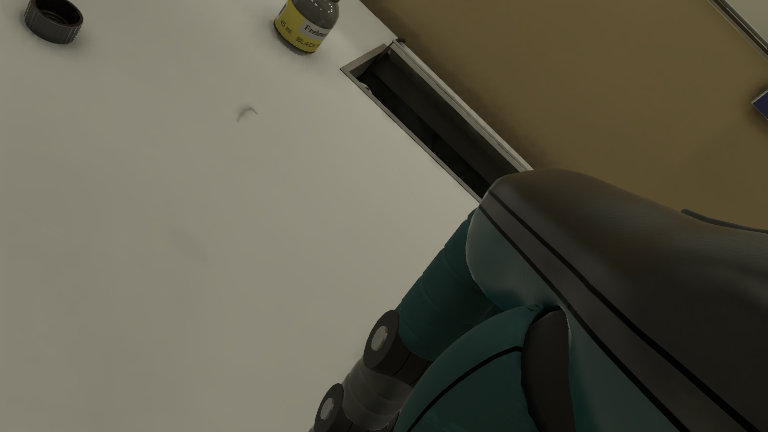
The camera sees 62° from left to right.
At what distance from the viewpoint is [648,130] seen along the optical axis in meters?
0.684

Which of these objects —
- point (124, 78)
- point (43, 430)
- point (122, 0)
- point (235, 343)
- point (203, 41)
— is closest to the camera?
point (43, 430)

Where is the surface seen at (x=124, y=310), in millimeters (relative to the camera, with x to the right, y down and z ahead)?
(-115, 42, 285)

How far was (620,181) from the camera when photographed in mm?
716

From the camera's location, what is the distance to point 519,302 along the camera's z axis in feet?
0.353

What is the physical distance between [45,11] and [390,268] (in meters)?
0.257

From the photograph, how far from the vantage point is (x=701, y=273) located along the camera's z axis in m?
0.071

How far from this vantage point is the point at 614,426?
0.226 ft

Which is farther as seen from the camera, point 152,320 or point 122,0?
point 122,0

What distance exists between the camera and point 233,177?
387mm

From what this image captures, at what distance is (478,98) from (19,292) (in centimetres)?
55.9

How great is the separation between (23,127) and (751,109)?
63.8 cm

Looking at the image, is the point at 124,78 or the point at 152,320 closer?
the point at 152,320

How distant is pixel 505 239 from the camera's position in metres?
0.116

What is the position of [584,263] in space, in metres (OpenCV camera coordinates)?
(0.028, 0.007, 0.089)

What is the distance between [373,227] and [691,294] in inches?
14.95

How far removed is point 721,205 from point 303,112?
475 mm

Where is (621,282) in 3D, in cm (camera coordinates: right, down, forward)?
(2.9, 0.8, 7.9)

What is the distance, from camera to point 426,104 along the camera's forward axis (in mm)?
670

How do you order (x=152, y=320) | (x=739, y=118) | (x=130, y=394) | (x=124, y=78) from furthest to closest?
(x=739, y=118)
(x=124, y=78)
(x=152, y=320)
(x=130, y=394)

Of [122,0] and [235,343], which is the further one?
[122,0]

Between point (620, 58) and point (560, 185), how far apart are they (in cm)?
60.6

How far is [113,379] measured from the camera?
262 millimetres
